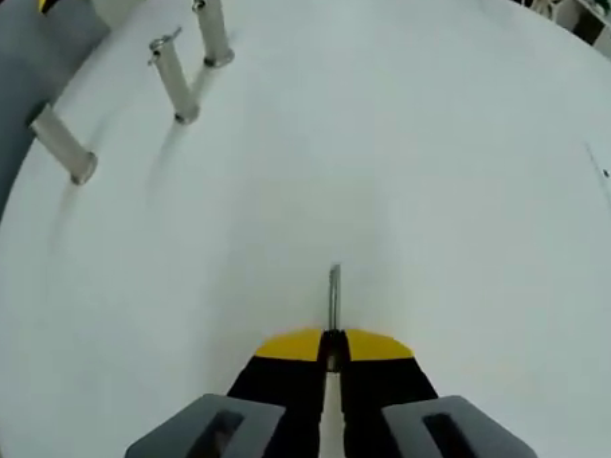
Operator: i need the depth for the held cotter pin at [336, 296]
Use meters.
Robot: ~0.131 m
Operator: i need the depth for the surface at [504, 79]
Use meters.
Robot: ~0.205 m
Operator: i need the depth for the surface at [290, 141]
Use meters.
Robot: ~0.165 m
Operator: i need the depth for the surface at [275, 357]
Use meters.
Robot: ~0.086 m
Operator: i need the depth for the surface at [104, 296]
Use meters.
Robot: ~0.128 m
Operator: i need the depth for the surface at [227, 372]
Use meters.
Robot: ~0.118 m
